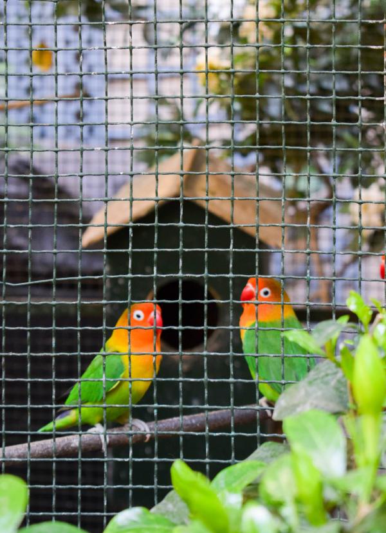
- How long do you think the bird perched on branch @ x=116, y=373 is? (in cm) Leave out the unit.
= 13.4
- What width must the gripper clear to close on the bird perched on branch @ x=116, y=373? (in cm) Leave out the unit.
= 5.0
- how wide the nest box entrance hole is? (in cm) Leave out the unit.
= 6.3
